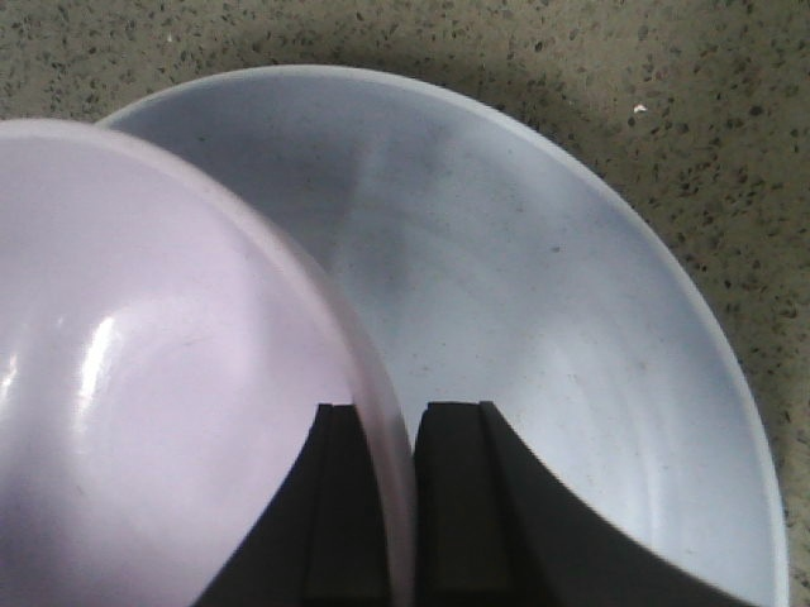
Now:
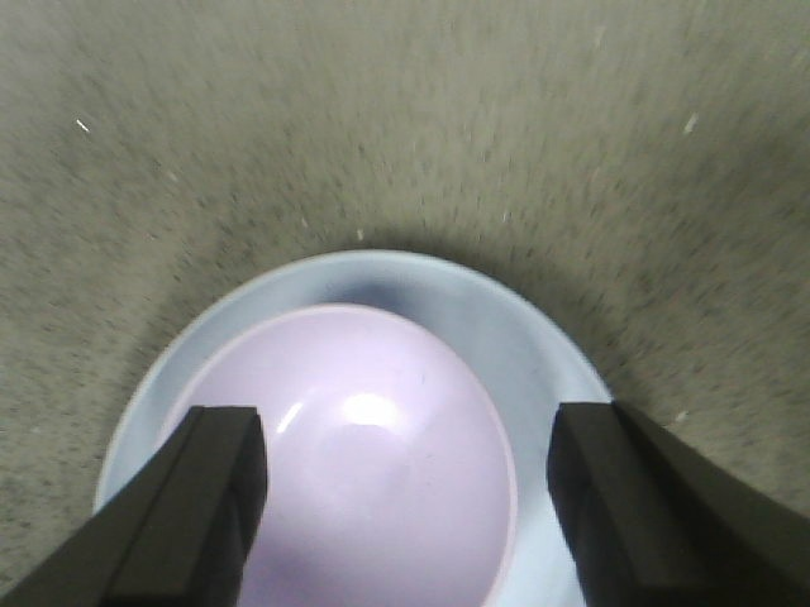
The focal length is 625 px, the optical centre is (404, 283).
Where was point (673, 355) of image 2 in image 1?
[797, 201]
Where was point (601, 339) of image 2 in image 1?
[669, 184]
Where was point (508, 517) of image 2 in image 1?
hidden
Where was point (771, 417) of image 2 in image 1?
out of view
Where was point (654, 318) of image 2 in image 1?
[763, 137]
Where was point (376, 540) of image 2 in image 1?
hidden
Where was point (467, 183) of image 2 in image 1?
out of view
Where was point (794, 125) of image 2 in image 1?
out of view
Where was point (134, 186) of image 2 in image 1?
out of view
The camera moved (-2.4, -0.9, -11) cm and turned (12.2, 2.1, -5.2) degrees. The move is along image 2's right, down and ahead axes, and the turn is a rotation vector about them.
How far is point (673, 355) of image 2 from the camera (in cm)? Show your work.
In image 1: (797, 201)
Lens distortion: small
With the camera's turn undone = (797, 201) rotated by (-12.2, -2.1, 5.2) degrees = (766, 369)
Shift in x = 766 - 673 = 93 px
Pixels from centre = 766 - 404 = 362 px
Depth = (focal length * move right - pixels from centre * move ahead) / shift = (625 * (-2.4) - 362 * (-11)) / 93 = (-1500 - (-3982)) / 93 = 2482 / 93 = 26.7 cm
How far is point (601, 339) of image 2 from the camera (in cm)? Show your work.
In image 1: (669, 184)
Lens distortion: small
With the camera's turn undone = (669, 184) rotated by (-12.2, -2.1, 5.2) degrees = (642, 341)
Shift in x = 642 - 601 = 41 px
Pixels from centre = 642 - 404 = 238 px
Depth = (focal length * move right - pixels from centre * move ahead) / shift = (625 * (-2.4) - 238 * (-11)) / 41 = (-1500 - (-2618)) / 41 = 1118 / 41 = 27.3 cm
